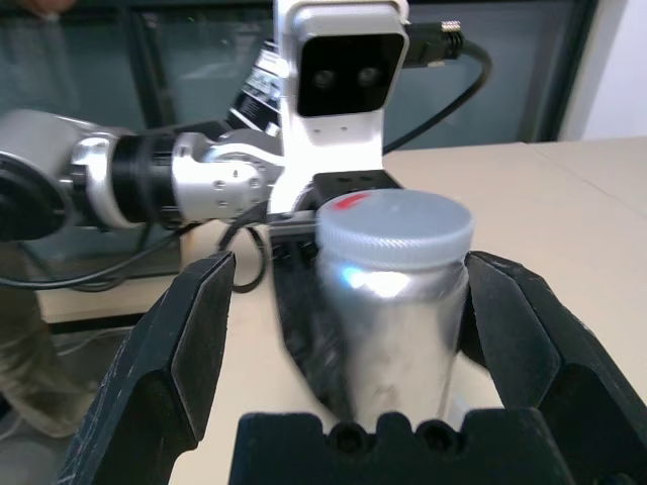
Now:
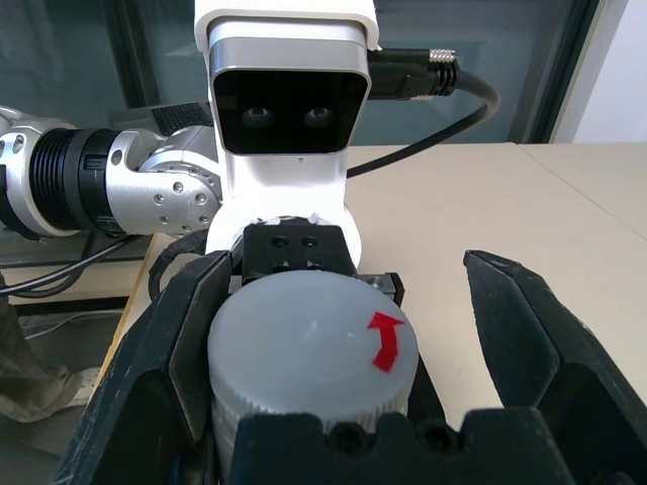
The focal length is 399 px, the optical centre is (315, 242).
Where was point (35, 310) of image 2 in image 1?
[65, 329]
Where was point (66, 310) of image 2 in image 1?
[92, 328]
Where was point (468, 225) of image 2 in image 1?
[485, 220]
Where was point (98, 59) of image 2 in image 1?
[118, 85]
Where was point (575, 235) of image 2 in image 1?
[591, 224]
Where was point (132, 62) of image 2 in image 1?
[150, 86]
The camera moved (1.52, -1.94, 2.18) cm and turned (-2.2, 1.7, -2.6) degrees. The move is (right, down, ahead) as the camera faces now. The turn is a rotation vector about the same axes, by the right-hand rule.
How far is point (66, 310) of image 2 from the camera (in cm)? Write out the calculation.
Same point in image 1: (92, 328)
Lens distortion: small
Corrected for the turn = (92, 328) rotated by (2.2, -1.7, 2.6) degrees = (74, 303)
Parallax in x = 74 - 66 = 8 px, too small to triangulate
Depth by eye ≈ 115.7 cm
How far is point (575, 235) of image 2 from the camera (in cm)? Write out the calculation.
Same point in image 1: (591, 224)
Lens distortion: small
Corrected for the turn = (591, 224) rotated by (2.2, -1.7, 2.6) degrees = (575, 221)
Parallax in y = 221 - 235 = -14 px
Pixels from centre = 221 - 242 = -21 px
Depth = (focal length * move down - pixels from centre * move ahead) / parallax = (399 * (-1.94) - (-21) * 2.18) / (-14) = (-774.06 - (-45.78)) / (-14) = -728.28 / (-14) = 52.0 cm
